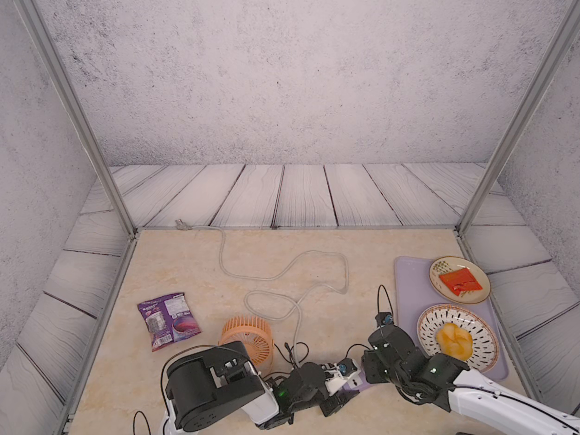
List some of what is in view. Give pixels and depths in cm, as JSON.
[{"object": "purple snack bag", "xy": [170, 319], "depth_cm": 97.1}, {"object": "plate with red food", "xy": [459, 280], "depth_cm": 105.9}, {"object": "grey power strip cord", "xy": [262, 301], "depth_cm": 104.5}, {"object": "red food piece", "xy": [460, 281], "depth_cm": 105.9}]
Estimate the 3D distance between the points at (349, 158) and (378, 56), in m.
0.29
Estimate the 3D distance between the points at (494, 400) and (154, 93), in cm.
98.8
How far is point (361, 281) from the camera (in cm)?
109.0
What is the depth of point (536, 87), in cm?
88.0
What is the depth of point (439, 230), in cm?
124.5
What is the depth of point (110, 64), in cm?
86.2
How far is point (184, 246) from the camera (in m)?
1.21
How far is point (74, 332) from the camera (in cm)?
93.3
